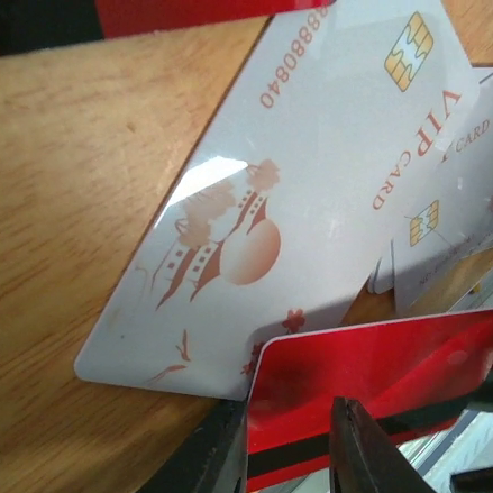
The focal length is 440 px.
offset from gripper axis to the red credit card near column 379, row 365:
2 centimetres to the right, 0 centimetres up
